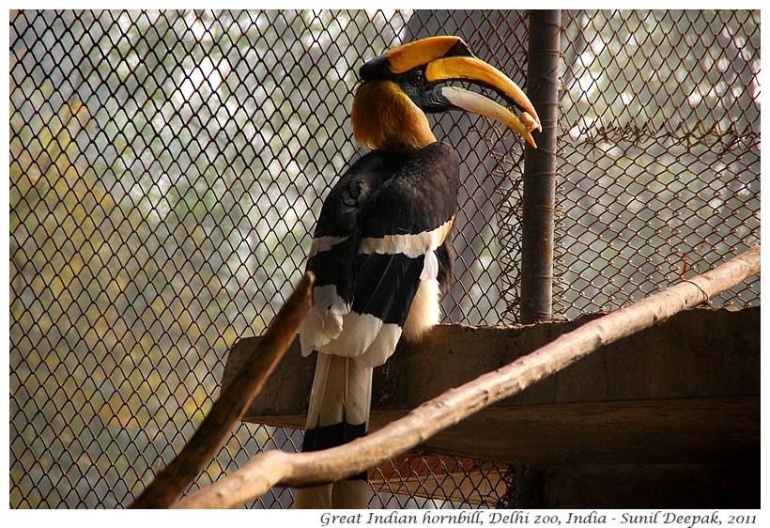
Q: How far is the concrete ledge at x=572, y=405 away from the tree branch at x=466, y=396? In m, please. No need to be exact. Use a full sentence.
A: The 3D distance between the concrete ledge at x=572, y=405 and the tree branch at x=466, y=396 comes to 0.7 m.
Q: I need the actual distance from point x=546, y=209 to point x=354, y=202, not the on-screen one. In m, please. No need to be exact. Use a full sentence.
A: The Euclidean distance from point x=546, y=209 to point x=354, y=202 measures 0.5 m.
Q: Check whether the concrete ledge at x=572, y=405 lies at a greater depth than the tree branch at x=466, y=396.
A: Yes.
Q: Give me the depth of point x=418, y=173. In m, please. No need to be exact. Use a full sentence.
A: Point x=418, y=173 lies at roughly 3.0 m from the camera.
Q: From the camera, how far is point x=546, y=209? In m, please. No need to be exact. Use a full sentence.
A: Point x=546, y=209 sits 3.2 m from the camera.
